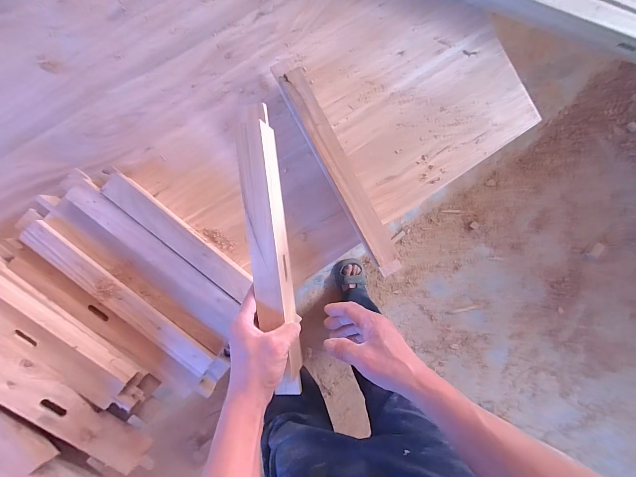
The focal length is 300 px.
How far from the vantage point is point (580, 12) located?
0.502 meters

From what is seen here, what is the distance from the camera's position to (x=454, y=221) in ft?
3.920

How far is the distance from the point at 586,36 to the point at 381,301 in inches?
36.44

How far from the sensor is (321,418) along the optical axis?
83.0 cm

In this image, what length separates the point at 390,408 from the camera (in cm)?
60.8

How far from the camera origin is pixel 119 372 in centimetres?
46.0

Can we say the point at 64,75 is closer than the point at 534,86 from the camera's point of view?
Yes

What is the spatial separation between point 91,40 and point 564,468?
82.8cm

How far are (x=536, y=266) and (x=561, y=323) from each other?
0.280m

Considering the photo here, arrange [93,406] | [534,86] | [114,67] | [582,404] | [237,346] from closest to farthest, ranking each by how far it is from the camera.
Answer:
[237,346]
[93,406]
[114,67]
[534,86]
[582,404]

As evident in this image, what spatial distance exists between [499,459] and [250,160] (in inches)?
16.71

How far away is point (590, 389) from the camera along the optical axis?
129.9 cm

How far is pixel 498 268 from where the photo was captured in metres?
1.226

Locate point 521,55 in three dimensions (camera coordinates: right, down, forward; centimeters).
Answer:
(68.2, -61.4, 101.6)

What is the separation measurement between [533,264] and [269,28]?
127.8 cm

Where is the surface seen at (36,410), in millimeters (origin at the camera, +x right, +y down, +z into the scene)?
(-387, 237, 417)

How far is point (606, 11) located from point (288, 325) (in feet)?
2.385

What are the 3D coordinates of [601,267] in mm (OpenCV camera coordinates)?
(1163, 120, 1240)

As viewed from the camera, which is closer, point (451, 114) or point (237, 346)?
point (237, 346)

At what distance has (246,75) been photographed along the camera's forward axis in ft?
1.683

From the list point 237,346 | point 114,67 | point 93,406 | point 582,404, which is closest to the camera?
point 237,346

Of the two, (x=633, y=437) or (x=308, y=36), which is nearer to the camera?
(x=308, y=36)

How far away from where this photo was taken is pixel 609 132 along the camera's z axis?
117.0cm
